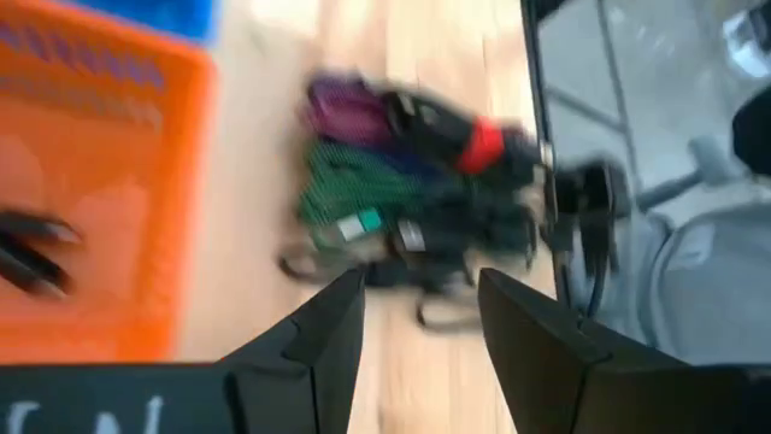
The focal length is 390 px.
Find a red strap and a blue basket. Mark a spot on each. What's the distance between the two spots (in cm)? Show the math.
Red strap: pixel (483, 152), depth ≈ 22.0 cm
Blue basket: pixel (181, 17), depth ≈ 14.5 cm
Gap across the image ≈ 13.7 cm
Depth gap = 22.0 - 14.5 = 7.5 cm
Straight-line distance = √(gap across the image² + depth gap²) = √(13.7² + 7.5²) = 15.6 cm
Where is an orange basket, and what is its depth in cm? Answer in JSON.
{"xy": [105, 83], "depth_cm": 15.2}
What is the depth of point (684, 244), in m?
0.653
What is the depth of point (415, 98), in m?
0.214
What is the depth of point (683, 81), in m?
2.855
